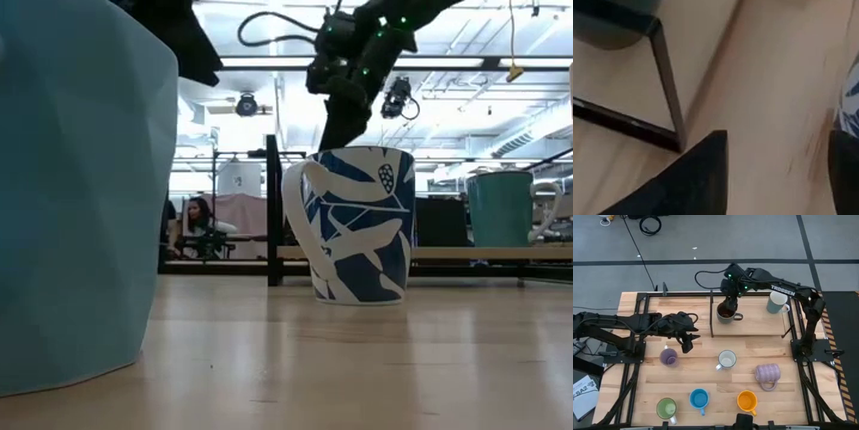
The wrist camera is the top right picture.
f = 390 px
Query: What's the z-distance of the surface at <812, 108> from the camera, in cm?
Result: That's 35.6 centimeters.
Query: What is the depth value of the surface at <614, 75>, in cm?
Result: Roughly 31.8 centimeters.
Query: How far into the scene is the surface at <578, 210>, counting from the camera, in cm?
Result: The surface at <578, 210> sits about 31.8 centimeters away.
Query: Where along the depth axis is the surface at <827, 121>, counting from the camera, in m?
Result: Somewhere near 0.351 meters.
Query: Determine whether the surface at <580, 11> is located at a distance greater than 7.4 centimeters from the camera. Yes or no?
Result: Yes
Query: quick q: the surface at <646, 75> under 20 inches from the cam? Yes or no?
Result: Yes
